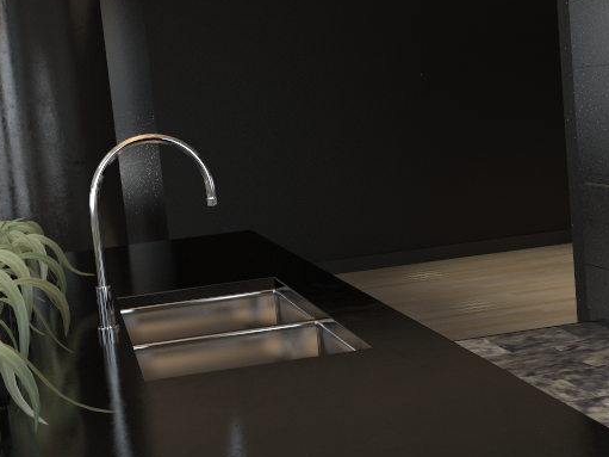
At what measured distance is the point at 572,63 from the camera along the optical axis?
5380 millimetres

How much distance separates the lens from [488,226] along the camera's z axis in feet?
30.4

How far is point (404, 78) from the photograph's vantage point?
8.95m

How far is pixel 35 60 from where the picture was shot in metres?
4.56

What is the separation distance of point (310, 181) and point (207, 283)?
6094mm

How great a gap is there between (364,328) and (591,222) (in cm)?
356

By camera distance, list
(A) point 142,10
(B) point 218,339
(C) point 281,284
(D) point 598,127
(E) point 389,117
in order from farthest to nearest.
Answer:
(E) point 389,117
(A) point 142,10
(D) point 598,127
(C) point 281,284
(B) point 218,339

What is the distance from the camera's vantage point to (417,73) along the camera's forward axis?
29.4ft

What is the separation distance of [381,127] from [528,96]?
1.34m

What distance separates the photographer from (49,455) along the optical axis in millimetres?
1479

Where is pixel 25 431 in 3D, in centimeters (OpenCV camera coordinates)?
(-43, 31, 160)

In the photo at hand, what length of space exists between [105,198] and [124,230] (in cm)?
25

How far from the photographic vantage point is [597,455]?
130 centimetres

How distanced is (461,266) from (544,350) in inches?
146

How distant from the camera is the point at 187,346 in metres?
2.29

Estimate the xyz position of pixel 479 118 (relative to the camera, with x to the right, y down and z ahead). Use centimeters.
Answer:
(150, -94, 914)

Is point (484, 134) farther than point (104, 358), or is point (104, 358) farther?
point (484, 134)

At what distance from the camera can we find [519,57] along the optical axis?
30.1 ft

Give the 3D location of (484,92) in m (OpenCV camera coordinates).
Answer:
(1.53, -1.16, 9.13)

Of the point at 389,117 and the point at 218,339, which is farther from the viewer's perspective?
the point at 389,117

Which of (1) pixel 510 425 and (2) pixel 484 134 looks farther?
(2) pixel 484 134

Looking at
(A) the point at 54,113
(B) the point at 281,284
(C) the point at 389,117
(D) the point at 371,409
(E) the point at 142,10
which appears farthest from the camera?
(C) the point at 389,117

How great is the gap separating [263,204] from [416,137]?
1.43m
